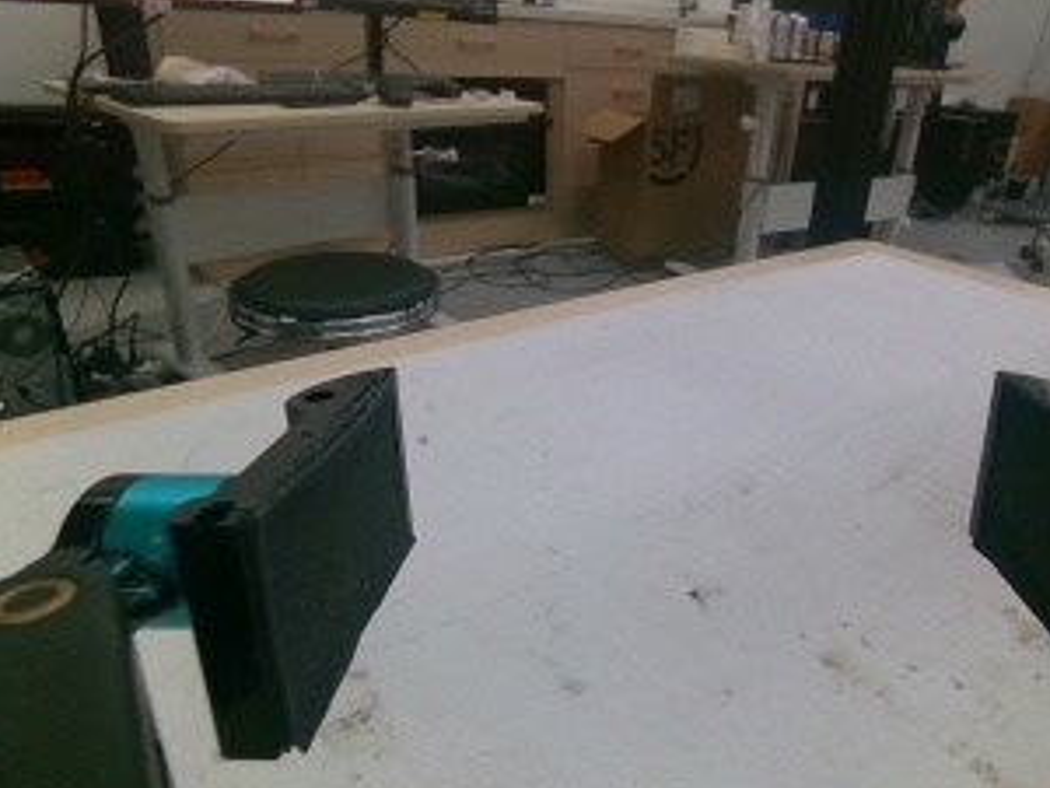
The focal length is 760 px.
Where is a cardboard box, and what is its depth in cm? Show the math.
Location: (670, 152)
Edges: (666, 75), (666, 257)
Apparent size = 257 − 75 = 182 px
True size ≈ 60.3 cm
Depth = focal length × true size ÷ apparent size = 760 × 60.3 ÷ 182 = 251.8 cm
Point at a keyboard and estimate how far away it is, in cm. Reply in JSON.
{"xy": [141, 92], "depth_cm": 130.9}
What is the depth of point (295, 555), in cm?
7.3
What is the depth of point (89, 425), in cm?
35.2
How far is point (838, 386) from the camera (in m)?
0.44
